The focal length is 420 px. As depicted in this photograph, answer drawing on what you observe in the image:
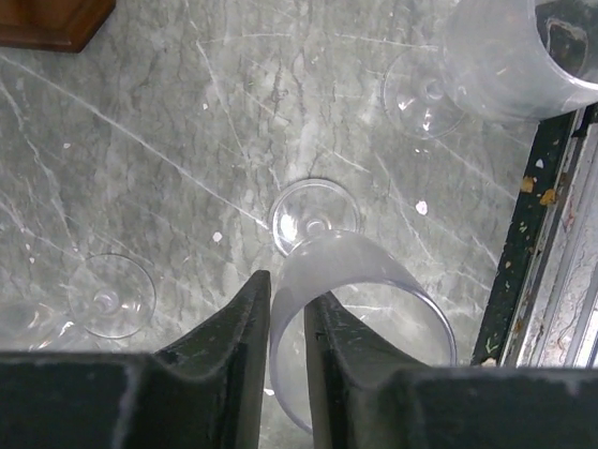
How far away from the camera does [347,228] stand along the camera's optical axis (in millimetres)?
327

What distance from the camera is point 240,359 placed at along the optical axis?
0.076 m

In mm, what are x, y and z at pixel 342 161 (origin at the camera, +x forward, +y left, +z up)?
(321, -33, 48)

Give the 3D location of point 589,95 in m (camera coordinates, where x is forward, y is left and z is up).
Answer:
(0.152, -0.104, 0.046)

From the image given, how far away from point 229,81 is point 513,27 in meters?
0.208

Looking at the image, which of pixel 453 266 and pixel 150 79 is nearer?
pixel 150 79

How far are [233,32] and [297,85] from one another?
6.0 centimetres

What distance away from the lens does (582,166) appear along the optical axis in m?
0.331

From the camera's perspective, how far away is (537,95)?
162 millimetres

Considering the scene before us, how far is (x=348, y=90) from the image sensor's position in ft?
1.031

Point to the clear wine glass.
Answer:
(377, 279)

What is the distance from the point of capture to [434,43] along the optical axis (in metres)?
0.313

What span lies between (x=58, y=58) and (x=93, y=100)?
0.126 ft

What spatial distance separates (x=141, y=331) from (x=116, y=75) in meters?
0.197

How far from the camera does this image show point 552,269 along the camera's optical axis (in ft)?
1.116

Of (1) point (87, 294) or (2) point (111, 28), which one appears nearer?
(2) point (111, 28)

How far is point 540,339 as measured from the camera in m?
0.347
